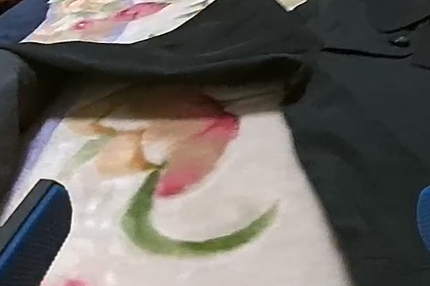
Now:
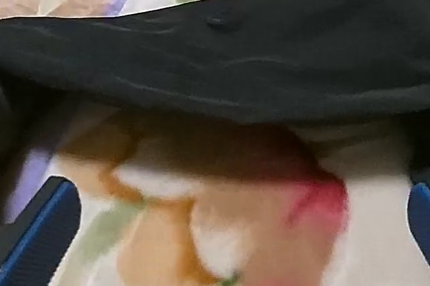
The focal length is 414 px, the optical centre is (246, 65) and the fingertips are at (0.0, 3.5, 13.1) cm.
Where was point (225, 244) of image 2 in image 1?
[159, 148]
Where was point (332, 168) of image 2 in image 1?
[232, 110]
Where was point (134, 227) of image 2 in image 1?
[107, 145]
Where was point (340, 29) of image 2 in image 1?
[238, 34]
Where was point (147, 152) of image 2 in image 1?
[119, 111]
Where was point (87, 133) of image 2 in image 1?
[82, 107]
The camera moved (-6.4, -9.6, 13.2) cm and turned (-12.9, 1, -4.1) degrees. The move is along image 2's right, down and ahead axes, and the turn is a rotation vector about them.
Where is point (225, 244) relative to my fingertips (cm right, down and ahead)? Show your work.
Same point in image 1: (159, 148)
Lens distortion: significant, but it mostly cancels in the depth
Without the rotation = (159, 148) rotated by (12.9, -1, 4.1) degrees = (151, 47)
Disparity in y = 47 - 244 = -197 px
Pixels from centre = 47 - 65 = -18 px
Depth = (focal length * move down - pixels from centre * move ahead) / disparity = (414 * (-9.6) - (-18) * 13.2) / (-197) = (-3974.4 - (-237.6)) / (-197) = -3736.8 / (-197) = 19.0 cm
Right of the camera ≈ -1.1 cm
Down from the camera ≈ 8.8 cm
Offset = (right, down, depth) - fingertips = (-1.1, 8.8, 19.0) - (0.0, 3.5, 13.1) = (-1.1, 5.3, 5.9) cm
Would closing now pinch that exact spot? no
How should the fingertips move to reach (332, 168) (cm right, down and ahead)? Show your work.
Same point in image 1: (232, 110)
Lens distortion: small
Without the rotation = (232, 110) rotated by (12.9, -1, 4.1) degrees = (225, 15)
Disparity in y = 15 - 168 = -153 px
Pixels from centre = 15 - 65 = -50 px
Depth = (focal length * move down - pixels from centre * move ahead) / disparity = (414 * (-9.6) - (-50) * 13.2) / (-153) = (-3974.4 - (-660)) / (-153) = -3314.4 / (-153) = 21.7 cm
Right of the camera ≈ 4.6 cm
Down from the camera ≈ 5.6 cm
Offset = (right, down, depth) - fingertips = (4.6, 5.6, 21.7) - (0.0, 3.5, 13.1) = (4.6, 2.1, 8.6) cm
Would closing now pinch that exact spot? no
